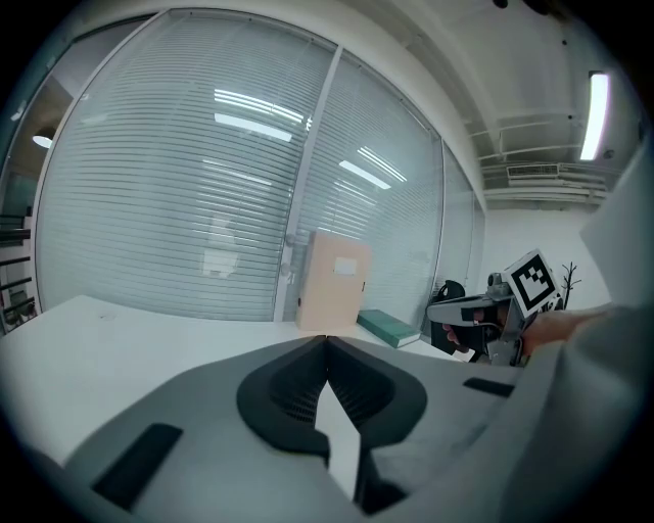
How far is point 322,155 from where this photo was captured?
0.523 meters

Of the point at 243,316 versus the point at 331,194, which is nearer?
the point at 243,316

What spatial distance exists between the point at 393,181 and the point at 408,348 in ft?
2.560

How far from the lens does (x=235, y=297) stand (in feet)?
1.456

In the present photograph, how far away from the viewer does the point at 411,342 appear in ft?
1.649

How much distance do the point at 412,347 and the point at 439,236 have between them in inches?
36.70

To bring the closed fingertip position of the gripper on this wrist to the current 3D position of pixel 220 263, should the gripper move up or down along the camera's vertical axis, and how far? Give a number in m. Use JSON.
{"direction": "up", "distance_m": 0.048}

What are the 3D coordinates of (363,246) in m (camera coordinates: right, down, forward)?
(0.132, -0.053, 0.555)

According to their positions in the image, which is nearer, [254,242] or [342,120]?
[254,242]

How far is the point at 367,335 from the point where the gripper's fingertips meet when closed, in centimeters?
48.3

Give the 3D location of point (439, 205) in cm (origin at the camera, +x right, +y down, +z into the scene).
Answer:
(87.2, -42.9, 100.3)

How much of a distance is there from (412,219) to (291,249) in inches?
29.10

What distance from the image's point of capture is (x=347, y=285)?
1.768 feet

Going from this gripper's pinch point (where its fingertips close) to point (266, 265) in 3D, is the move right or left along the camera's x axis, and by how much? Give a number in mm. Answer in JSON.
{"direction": "left", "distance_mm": 206}

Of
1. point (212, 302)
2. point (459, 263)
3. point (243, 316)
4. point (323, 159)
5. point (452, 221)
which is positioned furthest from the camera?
point (459, 263)

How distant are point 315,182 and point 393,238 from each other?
0.492 metres

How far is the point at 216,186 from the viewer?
0.374m

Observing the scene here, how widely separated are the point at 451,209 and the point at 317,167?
4.220 feet

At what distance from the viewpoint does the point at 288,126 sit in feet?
1.457

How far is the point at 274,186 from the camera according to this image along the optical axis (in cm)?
46.1

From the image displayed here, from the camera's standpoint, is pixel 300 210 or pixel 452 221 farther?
pixel 452 221

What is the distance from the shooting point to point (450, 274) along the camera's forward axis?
1226 millimetres

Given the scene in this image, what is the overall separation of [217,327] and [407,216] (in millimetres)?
998

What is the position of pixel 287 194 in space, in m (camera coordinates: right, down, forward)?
(-0.132, -0.224, 0.486)

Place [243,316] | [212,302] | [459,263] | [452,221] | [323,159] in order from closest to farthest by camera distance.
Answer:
[212,302] → [243,316] → [323,159] → [452,221] → [459,263]

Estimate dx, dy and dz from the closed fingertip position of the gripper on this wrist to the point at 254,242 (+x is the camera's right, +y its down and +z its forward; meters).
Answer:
(-0.234, -0.112, 0.347)

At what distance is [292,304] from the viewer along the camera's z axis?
1.791 ft
